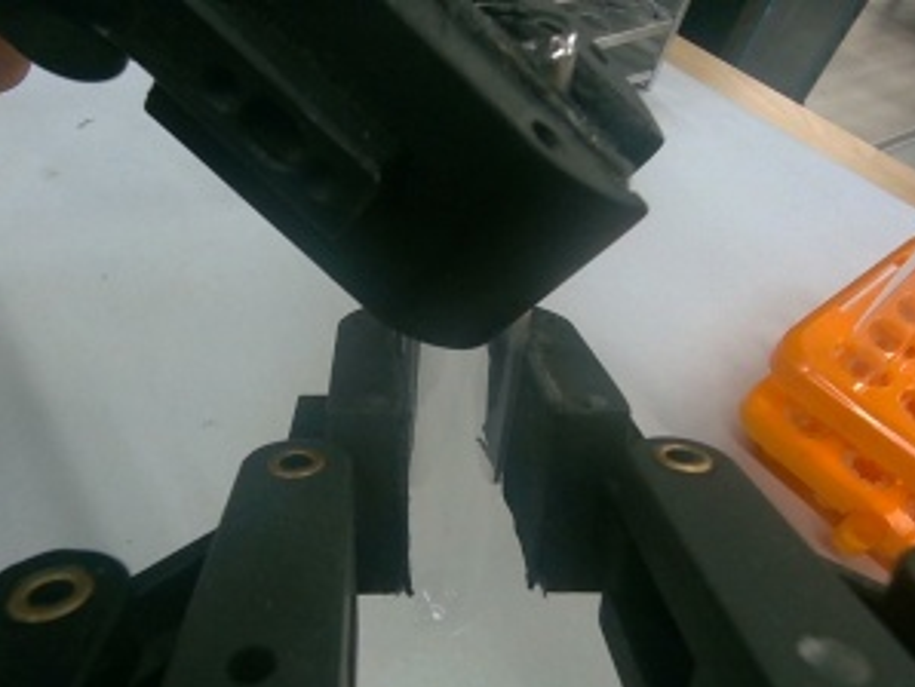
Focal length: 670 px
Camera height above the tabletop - 181 mm
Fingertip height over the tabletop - 93 mm
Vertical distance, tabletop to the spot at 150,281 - 0 mm
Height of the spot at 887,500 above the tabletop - 25 mm
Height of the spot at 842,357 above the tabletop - 49 mm
